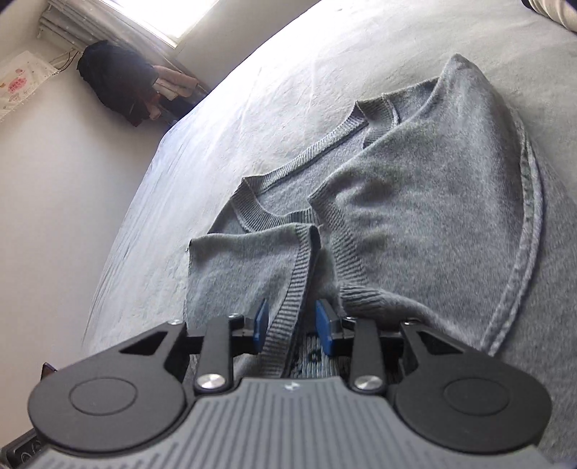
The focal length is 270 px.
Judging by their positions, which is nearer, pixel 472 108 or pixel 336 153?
pixel 472 108

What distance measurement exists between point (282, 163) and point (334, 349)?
232mm

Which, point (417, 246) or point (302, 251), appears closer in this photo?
point (417, 246)

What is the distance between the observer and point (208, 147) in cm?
58.0

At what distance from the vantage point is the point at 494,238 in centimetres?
10.4

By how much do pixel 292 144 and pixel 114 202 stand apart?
6.419 ft

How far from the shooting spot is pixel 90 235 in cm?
147.7

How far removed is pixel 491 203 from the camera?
0.108 meters

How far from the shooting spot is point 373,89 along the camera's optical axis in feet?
0.781

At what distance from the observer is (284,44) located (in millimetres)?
674

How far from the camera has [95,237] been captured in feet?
4.952

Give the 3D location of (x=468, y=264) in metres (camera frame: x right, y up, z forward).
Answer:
(0.087, -0.012, 0.109)

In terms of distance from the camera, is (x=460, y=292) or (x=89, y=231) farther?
(x=89, y=231)

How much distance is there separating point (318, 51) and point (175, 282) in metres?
0.474

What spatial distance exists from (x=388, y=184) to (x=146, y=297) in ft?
1.385

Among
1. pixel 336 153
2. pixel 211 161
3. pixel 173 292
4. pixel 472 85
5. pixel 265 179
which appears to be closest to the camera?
pixel 472 85

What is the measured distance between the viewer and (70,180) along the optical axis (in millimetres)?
1434

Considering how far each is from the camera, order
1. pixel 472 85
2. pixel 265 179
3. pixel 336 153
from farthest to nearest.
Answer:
pixel 265 179
pixel 336 153
pixel 472 85

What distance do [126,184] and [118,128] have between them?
23.10 inches

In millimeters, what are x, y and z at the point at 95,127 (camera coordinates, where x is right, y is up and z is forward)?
(-1654, 955, 1687)

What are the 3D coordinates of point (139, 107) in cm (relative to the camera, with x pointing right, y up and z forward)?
(-131.2, 115.2, 187.1)

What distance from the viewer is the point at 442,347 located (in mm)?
69

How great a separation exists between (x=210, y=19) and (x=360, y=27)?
2101 mm
